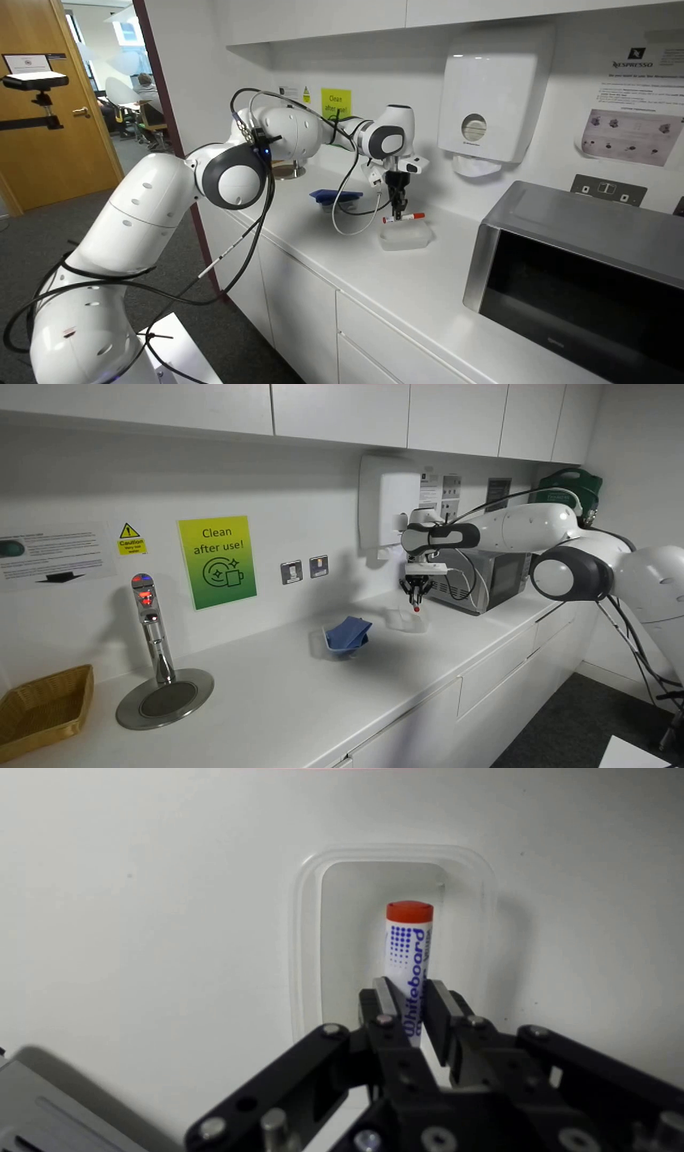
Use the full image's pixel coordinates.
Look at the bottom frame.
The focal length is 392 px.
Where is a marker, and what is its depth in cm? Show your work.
Position in the image: (409, 955)
Opposite edges: (384, 970), (425, 973)
Size in pixels = sqrt((425 - 384)**2 + (973 - 970)**2) = 41 px
True size ~ 1.7 cm
Depth = focal length * true size / size in pixels = 392 * 1.7 / 41 = 16.3 cm
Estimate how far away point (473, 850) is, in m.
0.25
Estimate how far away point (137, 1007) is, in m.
0.29
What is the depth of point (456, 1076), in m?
0.13
